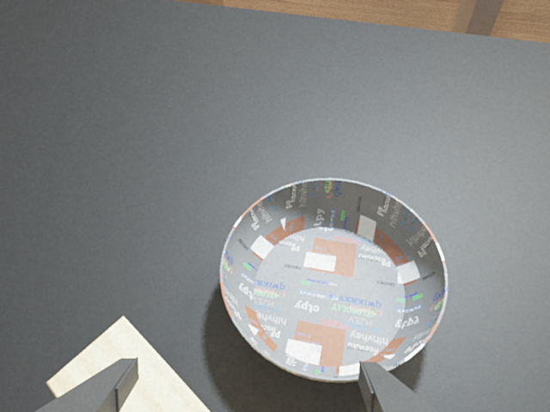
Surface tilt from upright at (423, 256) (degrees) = 21
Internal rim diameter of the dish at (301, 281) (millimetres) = 139
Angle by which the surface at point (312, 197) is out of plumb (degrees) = 20
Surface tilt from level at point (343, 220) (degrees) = 57
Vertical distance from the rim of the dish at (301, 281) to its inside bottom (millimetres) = 39
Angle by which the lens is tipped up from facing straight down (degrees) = 37
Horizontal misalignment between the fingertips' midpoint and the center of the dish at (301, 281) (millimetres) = 94
